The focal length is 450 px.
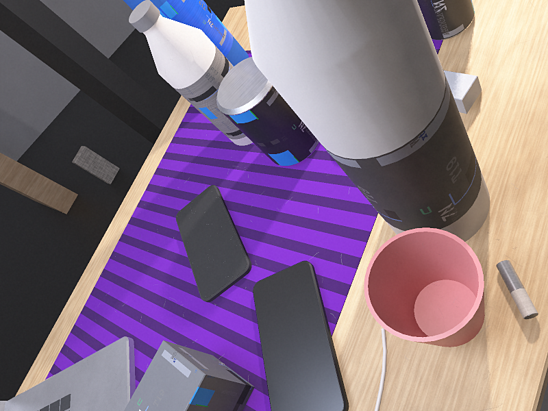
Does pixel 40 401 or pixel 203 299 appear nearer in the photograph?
pixel 203 299

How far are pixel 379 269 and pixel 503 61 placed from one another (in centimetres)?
25.5

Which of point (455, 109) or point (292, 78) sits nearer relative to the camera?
point (292, 78)

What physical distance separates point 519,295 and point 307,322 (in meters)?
0.174

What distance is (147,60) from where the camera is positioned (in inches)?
106.47

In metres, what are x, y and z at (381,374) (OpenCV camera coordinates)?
(0.087, 0.137, 0.362)

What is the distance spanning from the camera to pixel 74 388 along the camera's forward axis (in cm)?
52.9

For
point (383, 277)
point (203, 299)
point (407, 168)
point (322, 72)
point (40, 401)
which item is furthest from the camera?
point (40, 401)

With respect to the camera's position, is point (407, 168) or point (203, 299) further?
point (203, 299)

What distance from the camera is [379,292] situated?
330 millimetres

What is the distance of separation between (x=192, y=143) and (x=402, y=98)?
448 millimetres

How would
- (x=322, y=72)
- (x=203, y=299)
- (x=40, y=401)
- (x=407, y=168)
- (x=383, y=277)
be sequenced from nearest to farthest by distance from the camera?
(x=322, y=72) < (x=407, y=168) < (x=383, y=277) < (x=203, y=299) < (x=40, y=401)

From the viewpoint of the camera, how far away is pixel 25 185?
2213 mm

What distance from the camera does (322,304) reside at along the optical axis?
412 mm

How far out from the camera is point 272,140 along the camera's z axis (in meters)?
0.472

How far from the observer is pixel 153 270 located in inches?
22.25

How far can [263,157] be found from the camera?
0.549m

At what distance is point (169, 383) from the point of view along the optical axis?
0.378 meters

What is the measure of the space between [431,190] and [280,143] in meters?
0.209

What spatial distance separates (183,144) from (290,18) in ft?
1.552

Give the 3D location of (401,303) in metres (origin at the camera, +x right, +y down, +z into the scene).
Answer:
(0.100, 0.078, 0.352)

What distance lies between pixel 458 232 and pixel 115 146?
2.347m

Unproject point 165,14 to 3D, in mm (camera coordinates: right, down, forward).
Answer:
(-134, -237, 552)
